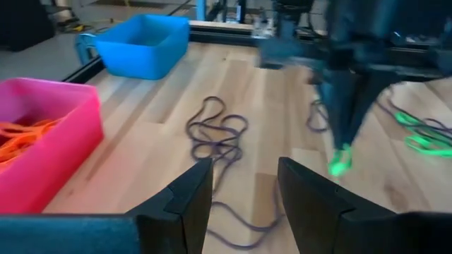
The way the blue basket at (145, 59) must go, vertically in the frame, to land at the pink basket at (37, 99) is down.
The gripper lines up with the pink basket at (37, 99) by moving to the left.
Relative to the blue basket at (145, 59), the pink basket at (37, 99) is on the left in the image.
